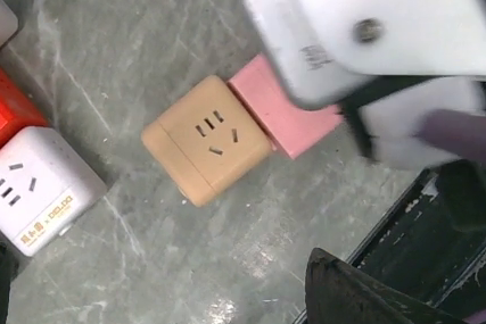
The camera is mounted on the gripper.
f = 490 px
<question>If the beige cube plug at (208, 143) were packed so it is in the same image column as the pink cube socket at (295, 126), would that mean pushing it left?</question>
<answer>No.</answer>
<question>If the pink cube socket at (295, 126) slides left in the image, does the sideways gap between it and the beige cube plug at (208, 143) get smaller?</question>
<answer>Yes.</answer>
